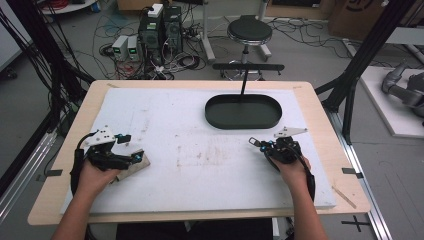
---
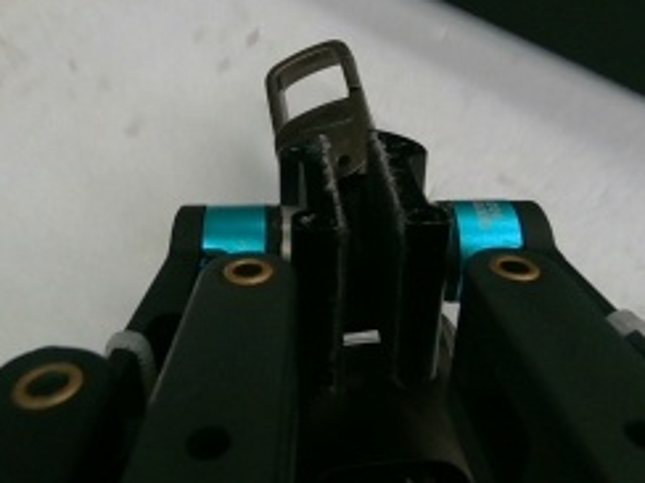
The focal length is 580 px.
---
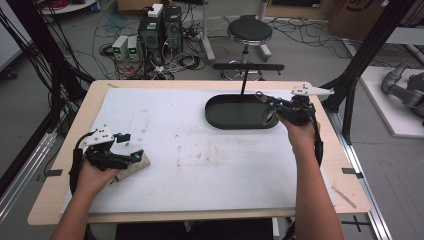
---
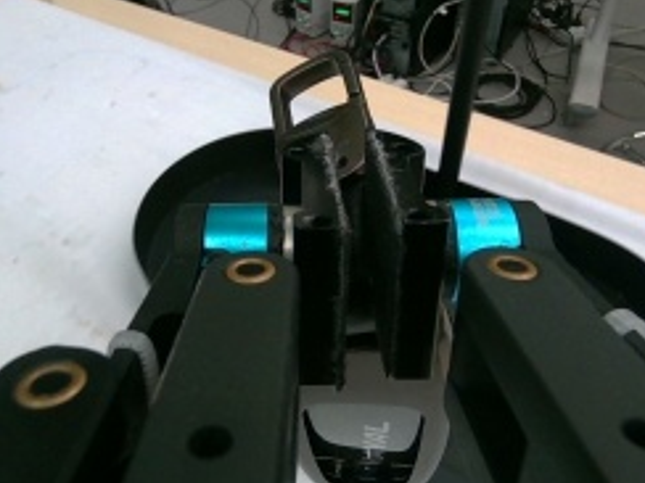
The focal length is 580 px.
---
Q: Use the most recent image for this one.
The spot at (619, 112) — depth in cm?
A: 152.9 cm
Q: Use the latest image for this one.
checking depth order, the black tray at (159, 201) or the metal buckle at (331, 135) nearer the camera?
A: the metal buckle
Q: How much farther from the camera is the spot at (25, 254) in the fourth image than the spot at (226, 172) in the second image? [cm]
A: 19.0 cm
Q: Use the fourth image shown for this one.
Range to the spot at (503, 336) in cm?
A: 6.6 cm
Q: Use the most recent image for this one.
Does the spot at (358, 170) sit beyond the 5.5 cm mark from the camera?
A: yes
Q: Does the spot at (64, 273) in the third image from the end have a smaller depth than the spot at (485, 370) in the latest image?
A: no
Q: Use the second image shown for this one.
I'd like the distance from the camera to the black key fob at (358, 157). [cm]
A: 10.8 cm
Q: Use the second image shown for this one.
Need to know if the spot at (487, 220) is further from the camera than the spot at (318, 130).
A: no
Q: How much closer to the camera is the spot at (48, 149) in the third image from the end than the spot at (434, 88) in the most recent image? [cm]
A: 141.9 cm
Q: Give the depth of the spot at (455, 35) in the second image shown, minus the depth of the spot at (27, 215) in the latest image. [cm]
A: -18.6 cm
